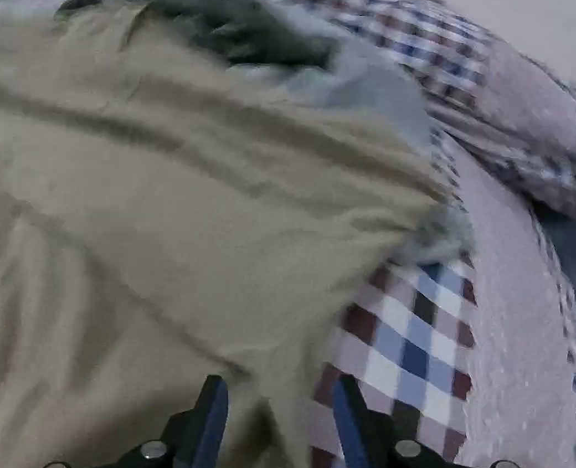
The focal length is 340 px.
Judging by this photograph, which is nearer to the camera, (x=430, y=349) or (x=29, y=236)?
(x=29, y=236)

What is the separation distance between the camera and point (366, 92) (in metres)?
0.33

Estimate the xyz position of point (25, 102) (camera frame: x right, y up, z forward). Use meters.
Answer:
(-0.179, 0.103, 0.174)

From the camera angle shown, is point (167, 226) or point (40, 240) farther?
point (167, 226)

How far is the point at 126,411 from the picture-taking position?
0.10 m

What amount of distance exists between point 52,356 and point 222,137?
166 mm

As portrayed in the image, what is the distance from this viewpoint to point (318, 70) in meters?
0.35

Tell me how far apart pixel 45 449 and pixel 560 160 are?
2.577 ft

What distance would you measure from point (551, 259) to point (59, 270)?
0.77 meters

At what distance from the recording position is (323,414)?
0.502 ft

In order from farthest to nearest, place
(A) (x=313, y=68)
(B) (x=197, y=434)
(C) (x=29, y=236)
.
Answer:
(A) (x=313, y=68) → (C) (x=29, y=236) → (B) (x=197, y=434)

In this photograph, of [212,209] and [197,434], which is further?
[212,209]

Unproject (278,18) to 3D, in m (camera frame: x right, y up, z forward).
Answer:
(-0.009, 0.232, 0.310)

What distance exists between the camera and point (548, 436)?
0.22m

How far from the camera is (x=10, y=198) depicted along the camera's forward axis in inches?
5.53

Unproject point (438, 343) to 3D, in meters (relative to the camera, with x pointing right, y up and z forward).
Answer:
(0.112, -0.077, 0.225)

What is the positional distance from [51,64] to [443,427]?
0.39 m

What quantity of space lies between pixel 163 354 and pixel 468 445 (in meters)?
0.21

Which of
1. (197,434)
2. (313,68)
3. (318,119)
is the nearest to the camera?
(197,434)

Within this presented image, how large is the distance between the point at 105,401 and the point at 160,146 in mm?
158

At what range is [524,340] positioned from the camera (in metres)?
0.29

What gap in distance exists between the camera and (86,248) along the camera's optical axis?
0.481 ft

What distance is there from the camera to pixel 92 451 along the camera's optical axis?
89 mm
